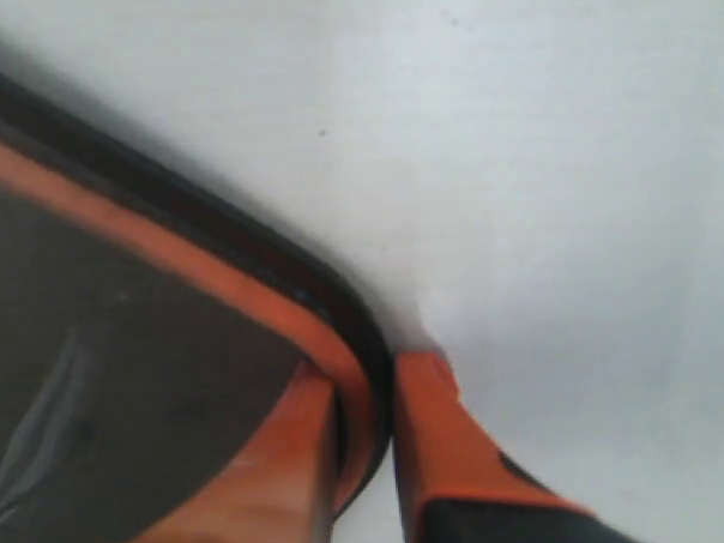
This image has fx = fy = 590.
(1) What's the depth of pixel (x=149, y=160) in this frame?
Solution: Approx. 9.5 cm
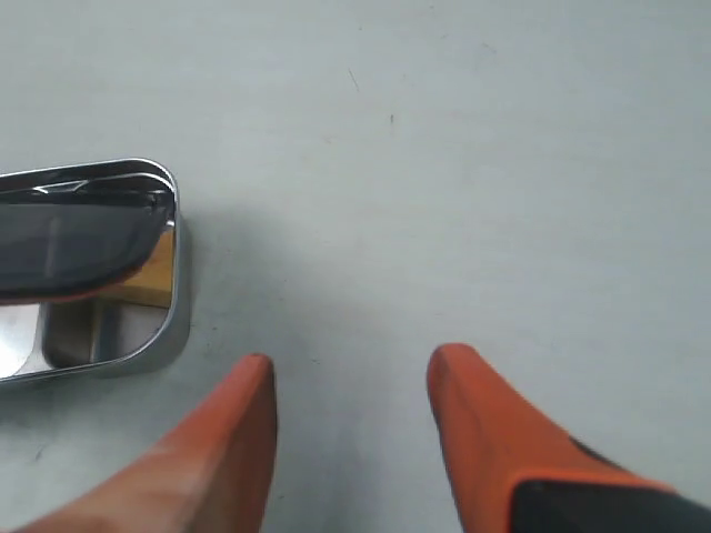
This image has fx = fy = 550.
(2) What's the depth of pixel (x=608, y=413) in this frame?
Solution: Approx. 34.8 cm
